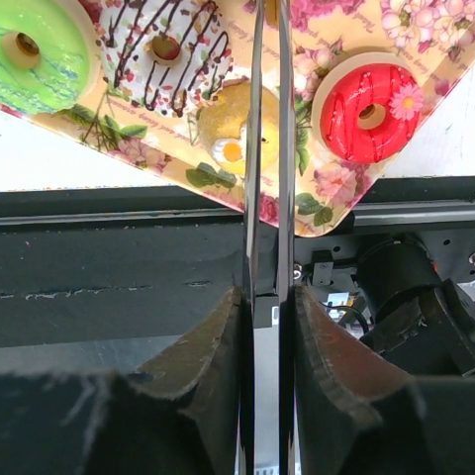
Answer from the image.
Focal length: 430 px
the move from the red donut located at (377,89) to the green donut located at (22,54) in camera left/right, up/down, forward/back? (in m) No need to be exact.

0.19 m left, 0.01 m up, 0.03 m back.

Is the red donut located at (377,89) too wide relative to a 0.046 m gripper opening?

Yep.

